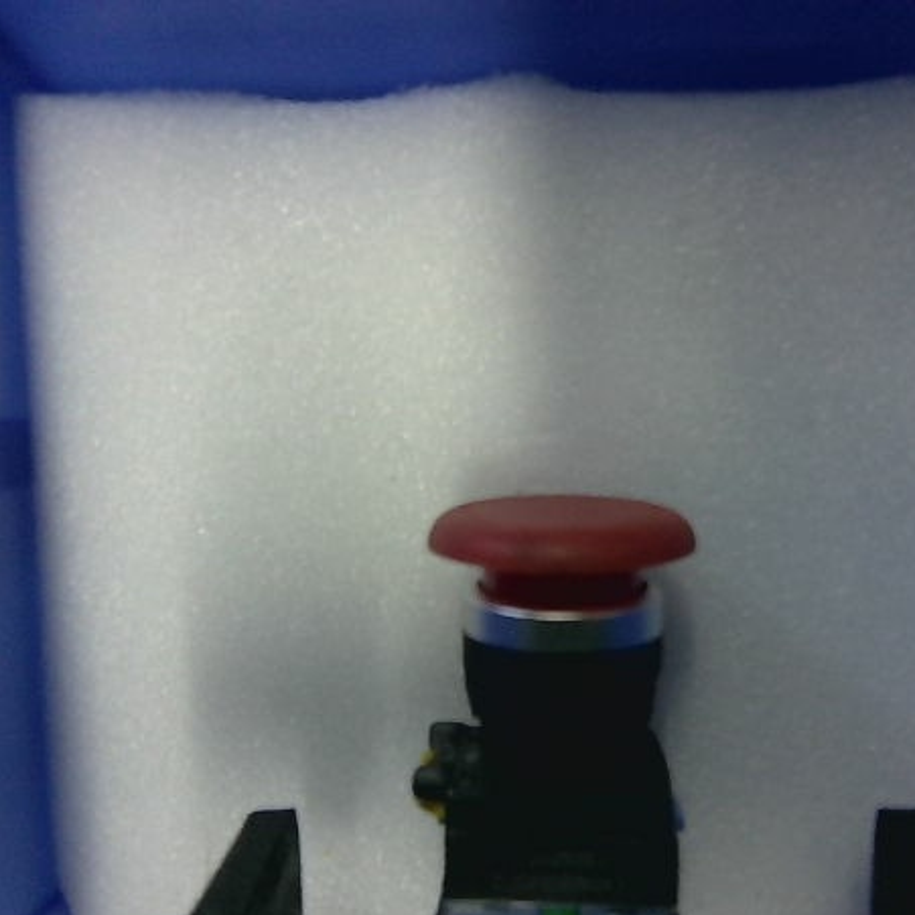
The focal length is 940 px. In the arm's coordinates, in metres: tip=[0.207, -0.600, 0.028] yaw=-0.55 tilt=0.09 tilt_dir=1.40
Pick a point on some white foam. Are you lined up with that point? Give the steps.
White foam: at (771, 315)
Spot straight below the gripper: (595, 828)
Error right in the picture ≈ 0.031 m
Error up in the picture ≈ 0.086 m
Picture right, in the arm's axes = (cos(yaw), sin(yaw)) = (cos(-0.55), sin(-0.55)) = (0.853, -0.523)
Picture up, in the arm's axes = (-sin(yaw), cos(yaw)) = (0.523, 0.853)
Move = error right * picture right + error up * picture up = 0.031 * (0.853, -0.523) + 0.086 * (0.523, 0.853) = (0.071, 0.057) m
Goal = tip + move = (0.207, -0.600) + (0.071, 0.057) = (0.278, -0.543) m
Length of the move = sqrt(0.071^2 + 0.057^2) = 0.091 m
Lined up (within 0.02 m)? 0.091 >= 0.02, so no
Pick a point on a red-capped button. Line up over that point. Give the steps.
Red-capped button: at (560, 548)
Spot straight below the gripper: (595, 828)
Error right in the picture ≈ -0.004 m
Error up in the picture ≈ 0.051 m
Picture right, in the arm's axes = (cos(yaw), sin(yaw)) = (cos(-0.55), sin(-0.55)) = (0.853, -0.523)
Picture up, in the arm's axes = (-sin(yaw), cos(yaw)) = (0.523, 0.853)
Move = error right * picture right + error up * picture up = -0.004 * (0.853, -0.523) + 0.051 * (0.523, 0.853) = (0.023, 0.046) m
Goal = tip + move = (0.207, -0.600) + (0.023, 0.046) = (0.230, -0.554) m
Length of the move = sqrt(0.023^2 + 0.046^2) = 0.051 m
Lined up before moving (within 0.02 m)? 0.051 >= 0.02, so no
